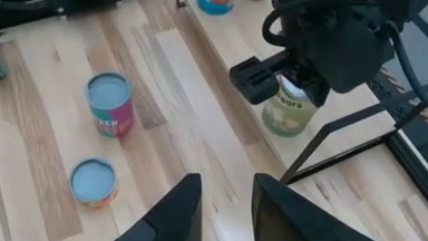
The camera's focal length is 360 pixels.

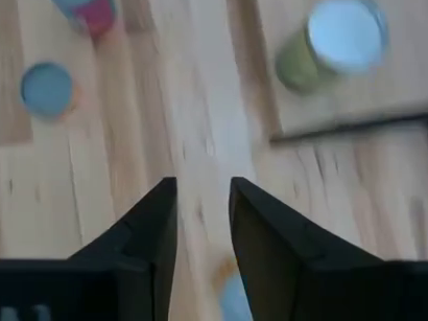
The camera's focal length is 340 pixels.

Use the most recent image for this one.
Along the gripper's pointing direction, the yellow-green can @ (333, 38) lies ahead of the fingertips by 0.19m.
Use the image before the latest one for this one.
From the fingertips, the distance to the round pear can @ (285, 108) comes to 0.40m.
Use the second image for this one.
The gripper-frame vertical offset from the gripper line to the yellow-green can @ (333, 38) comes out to 0.03m up.
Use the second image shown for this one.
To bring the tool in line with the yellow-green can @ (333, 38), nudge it right.
